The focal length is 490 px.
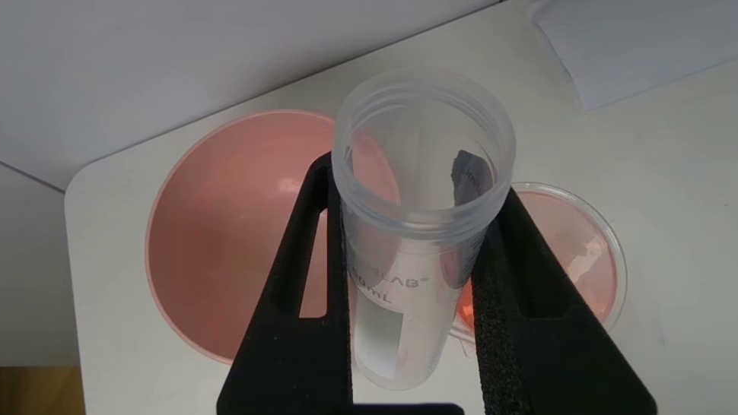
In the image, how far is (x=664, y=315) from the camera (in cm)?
30.4

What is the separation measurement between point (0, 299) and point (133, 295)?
1.083 ft

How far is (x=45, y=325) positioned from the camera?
699 millimetres

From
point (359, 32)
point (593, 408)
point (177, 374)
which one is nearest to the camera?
point (593, 408)

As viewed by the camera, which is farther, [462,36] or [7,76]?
[462,36]

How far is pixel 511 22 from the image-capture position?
1.250 feet

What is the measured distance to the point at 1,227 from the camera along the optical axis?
429mm

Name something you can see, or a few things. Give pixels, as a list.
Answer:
- empty clear tube (410, 219)

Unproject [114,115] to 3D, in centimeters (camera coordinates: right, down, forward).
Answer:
(-18.8, -6.8, 35.4)

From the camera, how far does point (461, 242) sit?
9.6 cm

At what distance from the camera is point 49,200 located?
16.56 inches

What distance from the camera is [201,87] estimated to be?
359mm

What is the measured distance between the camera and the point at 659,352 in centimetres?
29.9

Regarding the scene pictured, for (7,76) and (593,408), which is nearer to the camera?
(593,408)

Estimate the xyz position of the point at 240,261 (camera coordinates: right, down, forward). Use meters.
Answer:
(-0.089, 0.037, 0.339)

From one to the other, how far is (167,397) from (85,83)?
0.217 meters

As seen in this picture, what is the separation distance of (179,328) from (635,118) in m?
0.326

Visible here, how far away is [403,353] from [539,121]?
266 millimetres
